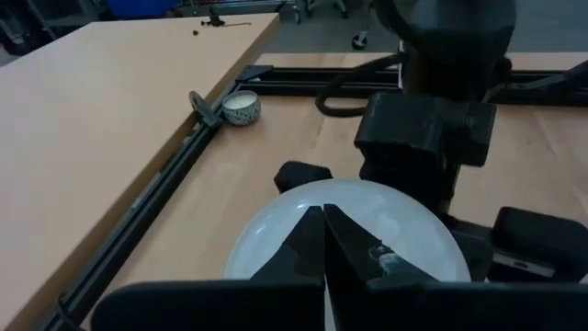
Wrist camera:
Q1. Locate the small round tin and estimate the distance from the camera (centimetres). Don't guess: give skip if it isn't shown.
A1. (241, 108), 42 centimeters

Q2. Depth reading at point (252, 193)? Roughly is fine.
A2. 34 centimeters

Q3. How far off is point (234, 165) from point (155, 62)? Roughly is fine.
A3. 37 centimeters

